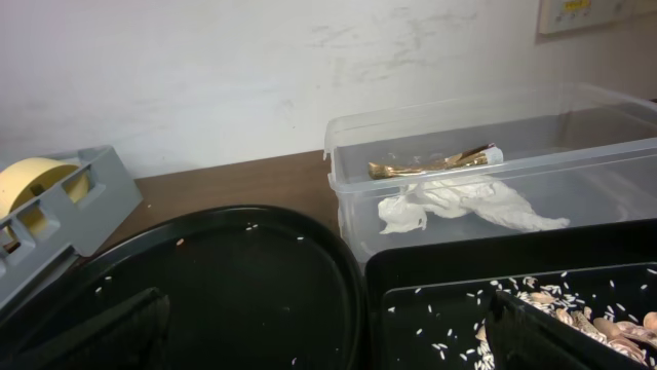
Which object lies further away from the lens, the food scraps at (606,329) or the napkin at (463,200)?
the napkin
Which object lies further away from the lens, the round tray at (236,278) or the surface at (476,35)?
the surface at (476,35)
Which object lies further away from the lens, the surface at (43,205) or the shallow black tray at (431,298)?
the surface at (43,205)
